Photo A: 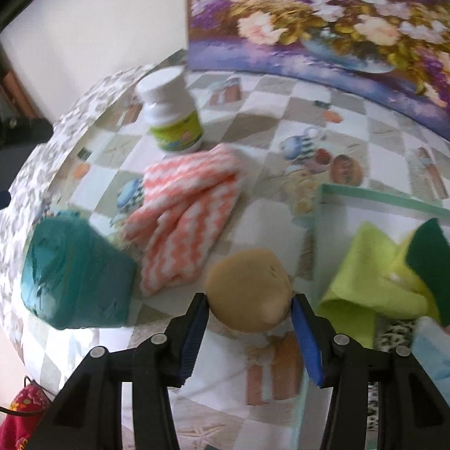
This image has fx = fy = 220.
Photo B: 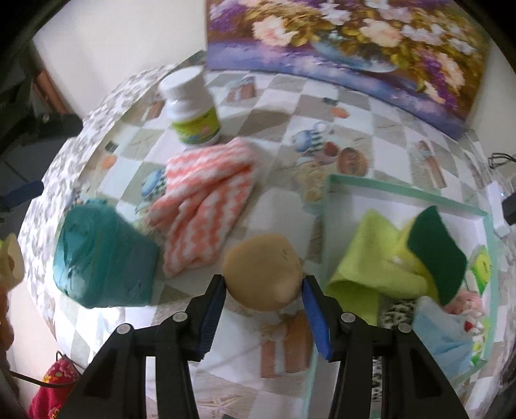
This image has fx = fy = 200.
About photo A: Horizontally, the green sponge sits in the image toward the right.
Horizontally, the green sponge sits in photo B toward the right.
